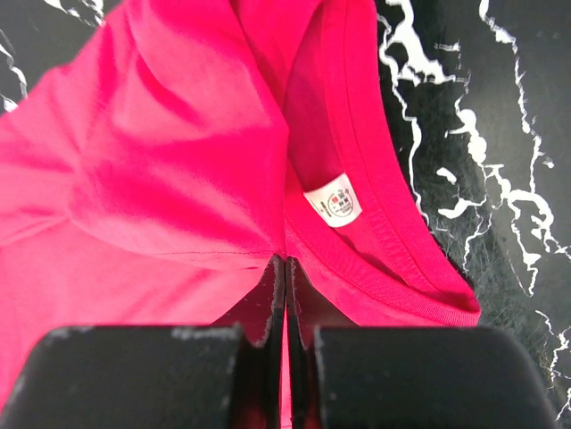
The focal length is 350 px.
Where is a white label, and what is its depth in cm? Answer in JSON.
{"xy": [335, 203], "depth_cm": 20.3}
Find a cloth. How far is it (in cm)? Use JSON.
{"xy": [161, 158], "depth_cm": 19.7}
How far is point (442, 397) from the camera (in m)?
0.030
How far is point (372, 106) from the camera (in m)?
0.181
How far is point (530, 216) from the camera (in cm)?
18.6
